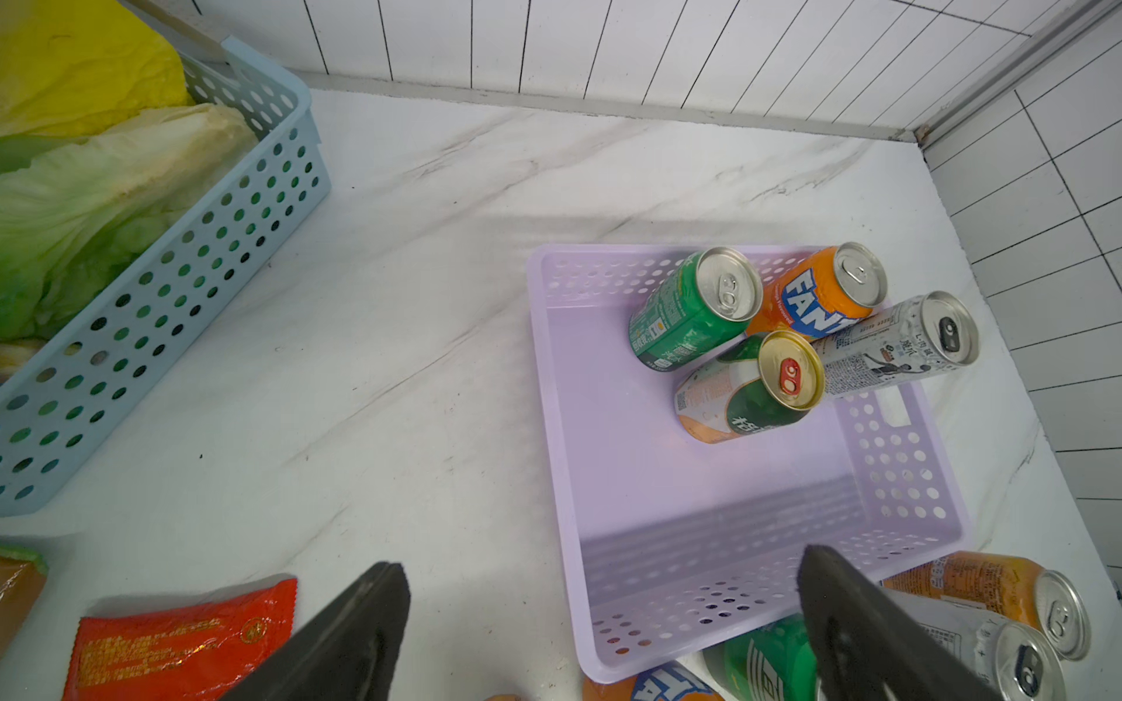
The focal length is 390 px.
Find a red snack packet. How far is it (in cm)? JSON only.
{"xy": [181, 653], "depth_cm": 21.6}
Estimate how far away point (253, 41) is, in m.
0.34
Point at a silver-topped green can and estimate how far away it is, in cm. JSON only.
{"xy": [703, 305], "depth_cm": 26.2}
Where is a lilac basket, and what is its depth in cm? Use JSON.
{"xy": [687, 521], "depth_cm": 33.6}
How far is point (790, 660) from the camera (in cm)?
23.0
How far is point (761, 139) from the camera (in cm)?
49.9
